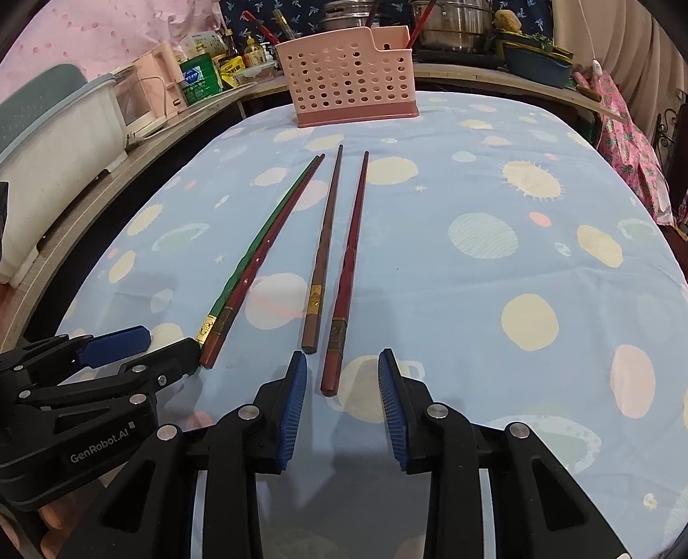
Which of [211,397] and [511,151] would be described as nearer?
[211,397]

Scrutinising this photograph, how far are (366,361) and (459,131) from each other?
0.30 meters

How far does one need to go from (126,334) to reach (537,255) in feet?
0.91

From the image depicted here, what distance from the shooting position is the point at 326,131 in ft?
1.12

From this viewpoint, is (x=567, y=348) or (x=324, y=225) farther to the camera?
(x=324, y=225)

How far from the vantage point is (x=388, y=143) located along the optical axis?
280mm

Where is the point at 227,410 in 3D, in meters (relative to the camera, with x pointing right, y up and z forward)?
(-0.060, -0.067, 0.123)

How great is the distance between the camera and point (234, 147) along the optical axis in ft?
1.27

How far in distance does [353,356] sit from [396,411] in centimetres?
5.0

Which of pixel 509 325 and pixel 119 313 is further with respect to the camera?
pixel 119 313

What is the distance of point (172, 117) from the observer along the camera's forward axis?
581mm

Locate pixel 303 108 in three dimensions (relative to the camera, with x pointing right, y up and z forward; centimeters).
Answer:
(-6.0, 26.1, 36.2)

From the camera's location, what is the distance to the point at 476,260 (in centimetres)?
15.7

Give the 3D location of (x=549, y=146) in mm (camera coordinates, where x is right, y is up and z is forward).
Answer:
(256, 170, 246)

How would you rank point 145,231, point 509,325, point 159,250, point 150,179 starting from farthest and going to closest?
1. point 150,179
2. point 145,231
3. point 159,250
4. point 509,325

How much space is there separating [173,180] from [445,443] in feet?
1.55

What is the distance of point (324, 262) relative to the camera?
174mm

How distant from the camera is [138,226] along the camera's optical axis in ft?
0.96

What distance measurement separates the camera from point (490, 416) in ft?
0.33

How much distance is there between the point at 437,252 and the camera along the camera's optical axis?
16.7cm

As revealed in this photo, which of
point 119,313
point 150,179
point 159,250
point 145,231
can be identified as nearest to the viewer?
point 119,313

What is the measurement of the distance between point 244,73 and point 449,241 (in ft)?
2.94

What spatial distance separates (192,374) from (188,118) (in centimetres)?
54.0
